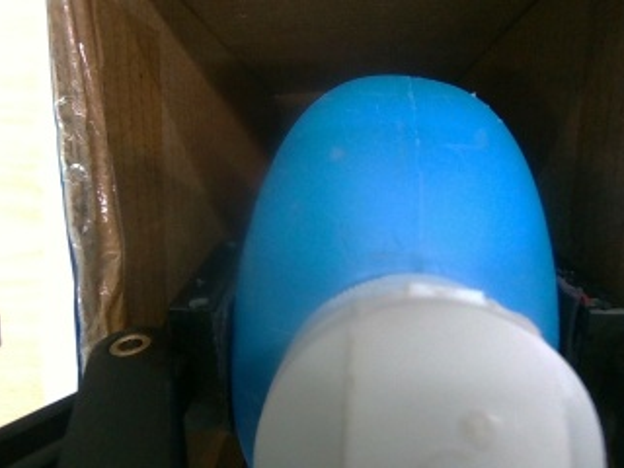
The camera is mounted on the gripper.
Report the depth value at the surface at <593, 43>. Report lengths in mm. It's 85 mm away.
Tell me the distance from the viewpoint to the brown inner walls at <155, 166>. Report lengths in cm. 8.0 cm, roughly.
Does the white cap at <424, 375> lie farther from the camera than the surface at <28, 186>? no
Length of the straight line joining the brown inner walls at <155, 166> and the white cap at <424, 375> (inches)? Just about 2.3 in.
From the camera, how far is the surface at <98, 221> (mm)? Maybe 65 mm.
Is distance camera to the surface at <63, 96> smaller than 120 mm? yes
